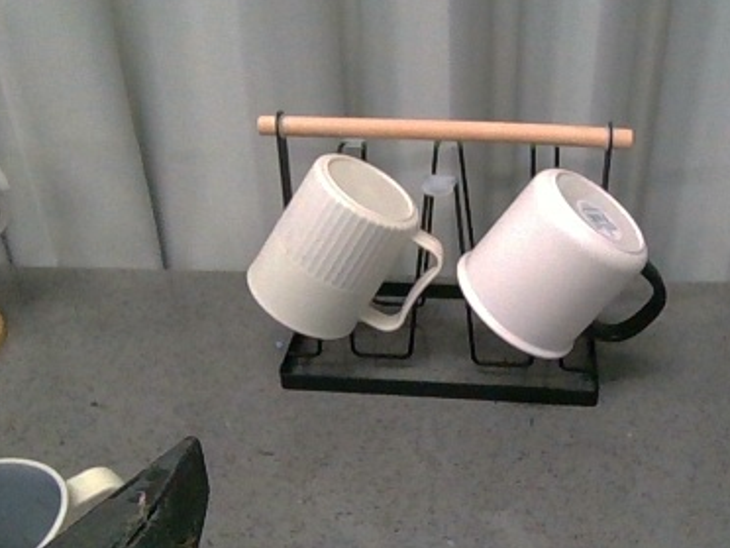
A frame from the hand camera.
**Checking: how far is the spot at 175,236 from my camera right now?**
Around 72.3 centimeters.

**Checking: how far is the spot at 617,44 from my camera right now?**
Around 58.7 centimeters.

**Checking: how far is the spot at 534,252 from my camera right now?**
Around 45.2 centimeters.

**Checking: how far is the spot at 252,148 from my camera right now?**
Around 64.8 centimeters.

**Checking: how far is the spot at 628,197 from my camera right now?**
Around 66.8 centimeters.

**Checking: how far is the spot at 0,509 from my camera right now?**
Around 38.2 centimeters.

